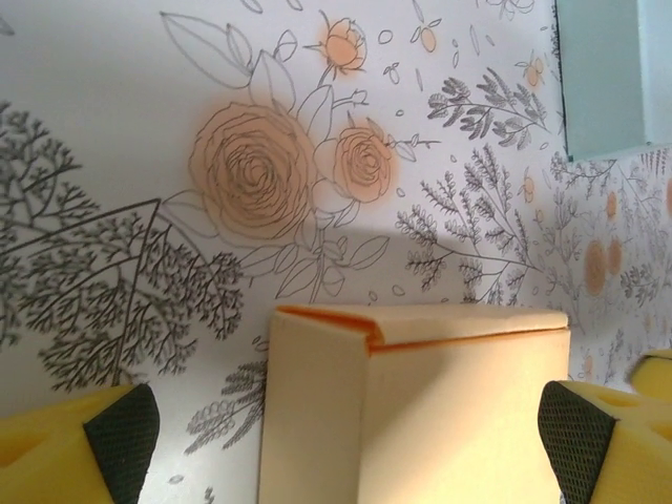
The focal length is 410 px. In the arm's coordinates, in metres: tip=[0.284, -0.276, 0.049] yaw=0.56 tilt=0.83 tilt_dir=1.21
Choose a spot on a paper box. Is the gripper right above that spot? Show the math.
Paper box: at (400, 404)
Where the gripper would land: (347, 402)
Offset right in the image ≈ 0.008 m
Offset up in the image ≈ 0.000 m
Image right, in the arm's axes = (cos(yaw), sin(yaw)) = (cos(0.56), sin(0.56)) = (0.847, 0.531)
Image up, in the arm's axes = (-sin(yaw), cos(yaw)) = (-0.531, 0.847)
Move = offset right * image right + offset up * image up = 0.008 * (0.847, 0.531) + 0.000 * (-0.531, 0.847) = (0.007, 0.004) m
Target = tip + move = (0.284, -0.276) + (0.007, 0.004) = (0.291, -0.272) m
Length of the move = sqrt(0.007^2 + 0.004^2) = 0.008 m
Lined up (within 0.02 m)? 0.008 < 0.02, so yes
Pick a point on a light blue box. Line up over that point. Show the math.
Light blue box: at (614, 41)
Where the gripper would land: (347, 402)
Offset right in the image ≈ 0.193 m
Offset up in the image ≈ 0.147 m
Image right, in the arm's axes = (cos(yaw), sin(yaw)) = (cos(0.56), sin(0.56)) = (0.847, 0.531)
Image up, in the arm's axes = (-sin(yaw), cos(yaw)) = (-0.531, 0.847)
Move = offset right * image right + offset up * image up = 0.193 * (0.847, 0.531) + 0.147 * (-0.531, 0.847) = (0.085, 0.227) m
Target = tip + move = (0.284, -0.276) + (0.085, 0.227) = (0.369, -0.049) m
Length of the move = sqrt(0.085^2 + 0.227^2) = 0.242 m
Already lined up (within 0.02 m)? 0.242 >= 0.02, so no
